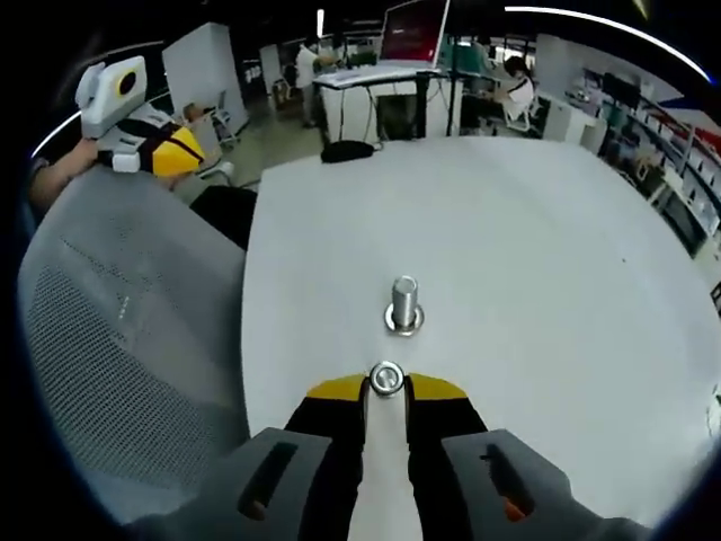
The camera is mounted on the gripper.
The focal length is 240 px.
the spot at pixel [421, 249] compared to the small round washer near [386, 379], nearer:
small round washer near [386, 379]
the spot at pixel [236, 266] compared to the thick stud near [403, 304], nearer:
thick stud near [403, 304]
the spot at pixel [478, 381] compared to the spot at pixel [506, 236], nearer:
spot at pixel [478, 381]
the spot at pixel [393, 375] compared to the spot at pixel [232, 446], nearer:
spot at pixel [393, 375]
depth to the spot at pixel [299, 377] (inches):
7.8
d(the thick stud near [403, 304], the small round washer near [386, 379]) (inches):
2.7
